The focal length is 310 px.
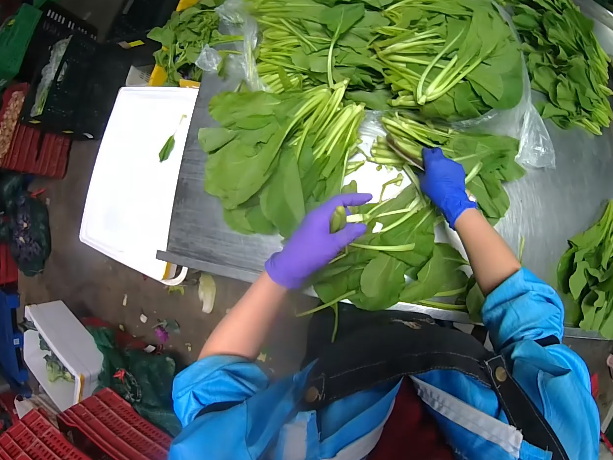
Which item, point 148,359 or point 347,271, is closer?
point 347,271

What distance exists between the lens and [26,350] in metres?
1.094

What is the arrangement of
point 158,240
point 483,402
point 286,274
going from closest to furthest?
point 483,402, point 286,274, point 158,240

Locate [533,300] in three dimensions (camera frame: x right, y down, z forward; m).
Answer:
(0.259, 0.075, 0.269)

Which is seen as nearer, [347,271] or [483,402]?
[483,402]

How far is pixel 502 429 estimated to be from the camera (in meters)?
0.143

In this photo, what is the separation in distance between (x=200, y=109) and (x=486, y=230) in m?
0.637

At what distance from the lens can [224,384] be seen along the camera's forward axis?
28.7 centimetres

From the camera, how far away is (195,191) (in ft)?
2.117

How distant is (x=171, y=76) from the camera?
0.951 metres

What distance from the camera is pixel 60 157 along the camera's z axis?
4.869 feet

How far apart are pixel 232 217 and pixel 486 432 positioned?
21.71 inches

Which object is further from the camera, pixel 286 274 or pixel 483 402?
pixel 286 274

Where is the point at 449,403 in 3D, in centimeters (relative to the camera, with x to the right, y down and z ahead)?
(10.9, 12.7, 18.3)

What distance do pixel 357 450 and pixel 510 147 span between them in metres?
0.576

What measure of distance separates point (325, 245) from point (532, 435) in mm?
305

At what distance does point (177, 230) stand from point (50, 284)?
194.5cm

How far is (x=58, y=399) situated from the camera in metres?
1.069

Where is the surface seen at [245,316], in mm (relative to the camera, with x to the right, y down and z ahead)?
(-74, 105, 359)

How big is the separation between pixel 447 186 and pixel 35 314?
5.759 feet

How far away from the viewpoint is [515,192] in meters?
0.518

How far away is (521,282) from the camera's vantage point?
11.92 inches

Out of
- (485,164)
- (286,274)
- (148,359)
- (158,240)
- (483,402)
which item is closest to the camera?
(483,402)
